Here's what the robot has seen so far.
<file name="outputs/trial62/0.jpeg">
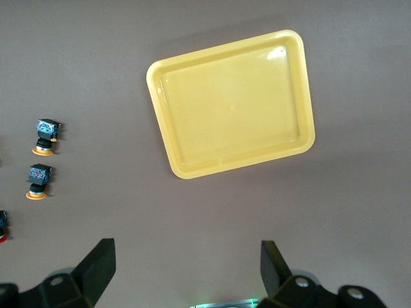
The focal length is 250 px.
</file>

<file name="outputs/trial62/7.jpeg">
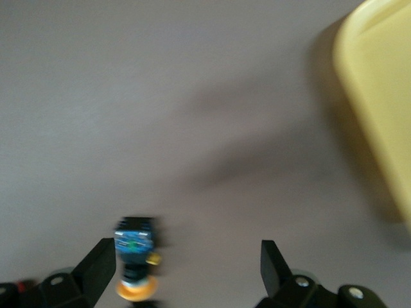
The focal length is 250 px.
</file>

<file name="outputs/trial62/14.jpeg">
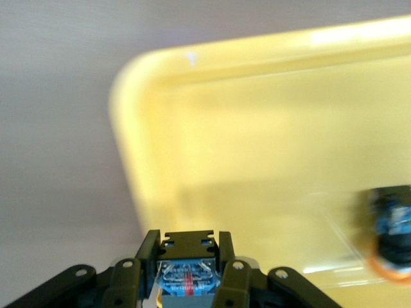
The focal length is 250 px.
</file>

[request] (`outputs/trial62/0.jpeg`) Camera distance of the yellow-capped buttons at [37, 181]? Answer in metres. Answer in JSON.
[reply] {"value_m": 0.565}
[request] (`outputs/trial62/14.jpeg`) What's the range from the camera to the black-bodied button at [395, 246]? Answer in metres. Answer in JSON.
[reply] {"value_m": 0.203}
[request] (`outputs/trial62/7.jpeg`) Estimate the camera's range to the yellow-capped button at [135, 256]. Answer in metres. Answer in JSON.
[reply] {"value_m": 0.254}
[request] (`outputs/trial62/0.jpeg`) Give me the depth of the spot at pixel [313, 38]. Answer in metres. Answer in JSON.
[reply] {"value_m": 0.526}
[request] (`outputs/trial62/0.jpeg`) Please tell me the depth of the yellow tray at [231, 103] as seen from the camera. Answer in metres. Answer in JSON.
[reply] {"value_m": 0.556}
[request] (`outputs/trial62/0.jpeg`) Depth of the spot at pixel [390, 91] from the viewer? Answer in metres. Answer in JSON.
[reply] {"value_m": 0.554}
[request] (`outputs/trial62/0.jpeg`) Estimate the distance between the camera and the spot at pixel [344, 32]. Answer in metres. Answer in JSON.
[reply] {"value_m": 0.524}
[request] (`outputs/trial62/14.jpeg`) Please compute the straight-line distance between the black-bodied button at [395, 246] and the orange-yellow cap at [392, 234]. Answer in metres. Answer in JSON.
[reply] {"value_m": 0.013}
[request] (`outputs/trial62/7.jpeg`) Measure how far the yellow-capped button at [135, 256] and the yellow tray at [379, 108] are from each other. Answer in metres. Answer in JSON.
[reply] {"value_m": 0.285}
